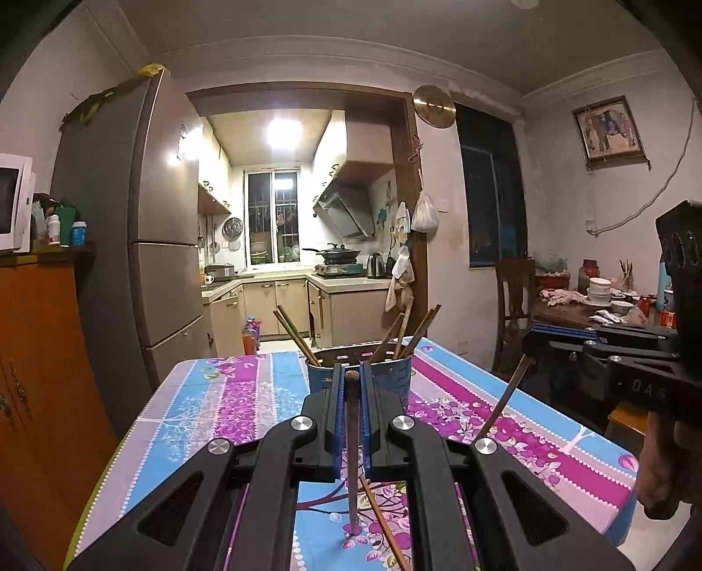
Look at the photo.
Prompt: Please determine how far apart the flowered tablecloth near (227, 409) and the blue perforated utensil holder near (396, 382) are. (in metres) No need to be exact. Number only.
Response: 0.3

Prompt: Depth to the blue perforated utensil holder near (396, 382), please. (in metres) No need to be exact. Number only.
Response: 0.4

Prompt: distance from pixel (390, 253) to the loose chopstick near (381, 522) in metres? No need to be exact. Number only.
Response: 2.0

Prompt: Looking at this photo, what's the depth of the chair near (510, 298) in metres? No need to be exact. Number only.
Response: 1.8

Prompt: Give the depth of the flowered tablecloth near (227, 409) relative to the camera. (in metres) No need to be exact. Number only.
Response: 0.5

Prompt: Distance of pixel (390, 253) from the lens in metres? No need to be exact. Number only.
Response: 2.1

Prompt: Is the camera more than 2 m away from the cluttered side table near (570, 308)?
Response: no

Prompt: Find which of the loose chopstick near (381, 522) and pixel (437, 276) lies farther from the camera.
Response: pixel (437, 276)

